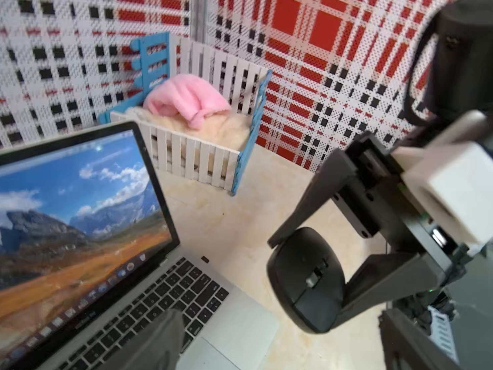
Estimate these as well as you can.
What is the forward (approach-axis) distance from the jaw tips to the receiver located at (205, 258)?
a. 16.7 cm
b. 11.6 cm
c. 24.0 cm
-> c.
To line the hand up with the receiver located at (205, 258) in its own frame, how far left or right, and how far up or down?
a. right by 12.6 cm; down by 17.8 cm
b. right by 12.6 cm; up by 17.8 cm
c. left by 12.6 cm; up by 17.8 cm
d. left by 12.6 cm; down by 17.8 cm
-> d.
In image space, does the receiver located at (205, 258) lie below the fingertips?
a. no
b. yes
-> a.
